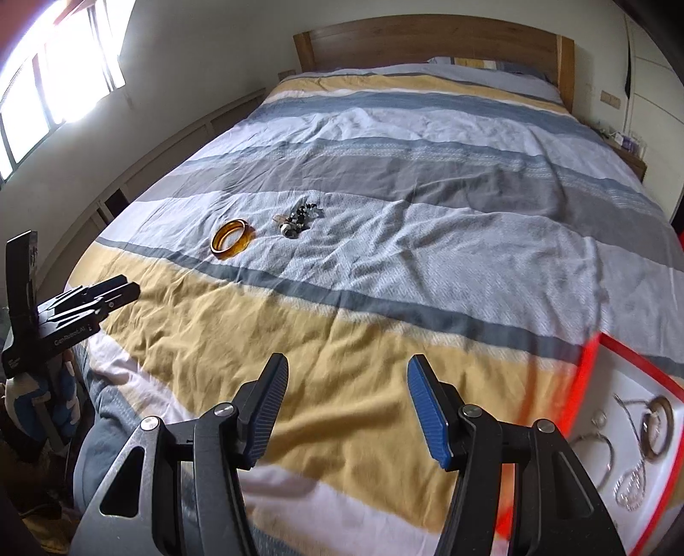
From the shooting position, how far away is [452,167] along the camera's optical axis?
415mm

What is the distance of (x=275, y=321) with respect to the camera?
0.29 m

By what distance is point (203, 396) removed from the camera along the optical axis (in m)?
0.23

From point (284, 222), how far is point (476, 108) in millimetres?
807

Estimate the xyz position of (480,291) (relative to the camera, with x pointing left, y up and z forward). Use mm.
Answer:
(-140, 0, 255)

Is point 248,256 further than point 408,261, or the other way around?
point 248,256

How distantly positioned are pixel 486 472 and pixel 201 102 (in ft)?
6.85

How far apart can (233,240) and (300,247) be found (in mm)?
131

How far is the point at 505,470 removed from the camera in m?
0.15

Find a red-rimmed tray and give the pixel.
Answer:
[590, 376]

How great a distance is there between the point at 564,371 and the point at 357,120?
2.589 ft

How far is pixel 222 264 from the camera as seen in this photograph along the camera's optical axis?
365 millimetres

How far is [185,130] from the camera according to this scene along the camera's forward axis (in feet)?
4.10

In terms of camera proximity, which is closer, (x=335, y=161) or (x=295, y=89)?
(x=335, y=161)

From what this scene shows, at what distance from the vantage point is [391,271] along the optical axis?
11.65 inches

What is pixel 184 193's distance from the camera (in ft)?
1.91

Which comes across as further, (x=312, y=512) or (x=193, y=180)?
(x=193, y=180)

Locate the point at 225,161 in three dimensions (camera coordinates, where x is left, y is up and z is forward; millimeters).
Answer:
(377, 403, 680)
